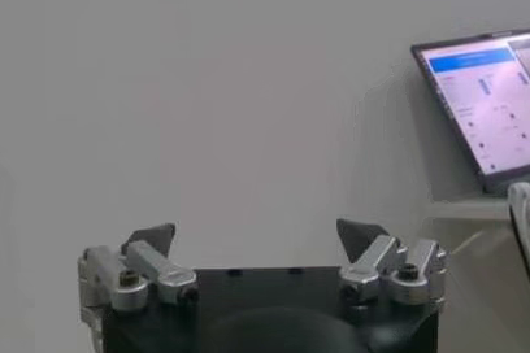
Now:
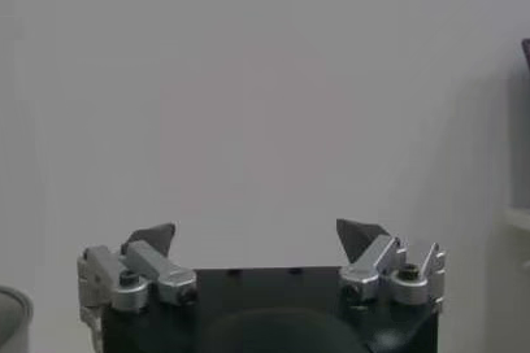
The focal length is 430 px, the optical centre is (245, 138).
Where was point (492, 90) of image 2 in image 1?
[394, 94]
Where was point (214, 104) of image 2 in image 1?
[129, 138]
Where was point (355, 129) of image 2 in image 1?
[273, 146]
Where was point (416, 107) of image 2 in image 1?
[327, 117]
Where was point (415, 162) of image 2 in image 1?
[335, 171]
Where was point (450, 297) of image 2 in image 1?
hidden
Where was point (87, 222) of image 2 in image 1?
[1, 284]
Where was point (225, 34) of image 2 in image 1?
[132, 68]
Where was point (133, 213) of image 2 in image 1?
[52, 266]
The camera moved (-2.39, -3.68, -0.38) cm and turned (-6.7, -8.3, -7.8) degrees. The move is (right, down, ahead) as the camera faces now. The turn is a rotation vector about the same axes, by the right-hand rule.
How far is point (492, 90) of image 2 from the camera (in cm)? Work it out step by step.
In image 1: (394, 94)
Lens distortion: small
With the camera's turn undone = (394, 94) rotated by (6.7, 8.3, 7.8) degrees = (480, 65)
Parallax in y = 65 - 90 = -25 px
Pixels from centre = 65 - 138 = -73 px
Depth = (focal length × move down - pixels from centre × move ahead) / parallax = (430 × (-3.68) - (-73) × (-0.38)) / (-25) = (-1582.4 - 27.74) / (-25) = -1610.14 / (-25) = 64.4 cm
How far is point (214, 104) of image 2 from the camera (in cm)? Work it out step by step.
In image 1: (129, 138)
Lens distortion: small
With the camera's turn undone = (129, 138) rotated by (6.7, 8.3, 7.8) degrees = (197, 77)
Parallax in y = 77 - 104 = -27 px
Pixels from centre = 77 - 138 = -61 px
Depth = (focal length × move down - pixels from centre × move ahead) / parallax = (430 × (-3.68) - (-61) × (-0.38)) / (-27) = (-1582.4 - 23.18) / (-27) = -1605.58 / (-27) = 59.5 cm
